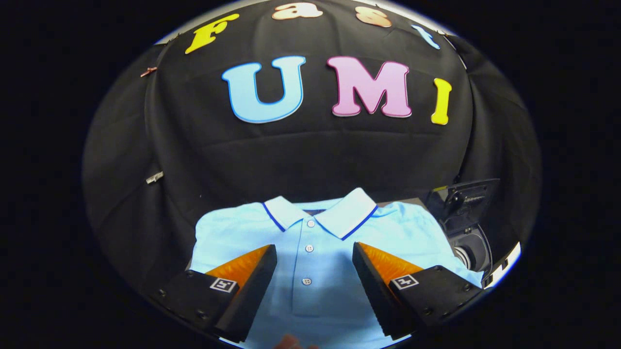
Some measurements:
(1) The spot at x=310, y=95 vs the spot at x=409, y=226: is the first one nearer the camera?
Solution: No.
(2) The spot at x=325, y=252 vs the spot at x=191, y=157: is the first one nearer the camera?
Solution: Yes.
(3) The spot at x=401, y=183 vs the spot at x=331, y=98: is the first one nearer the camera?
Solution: No.
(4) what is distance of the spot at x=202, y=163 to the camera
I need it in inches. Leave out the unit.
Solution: 29.2
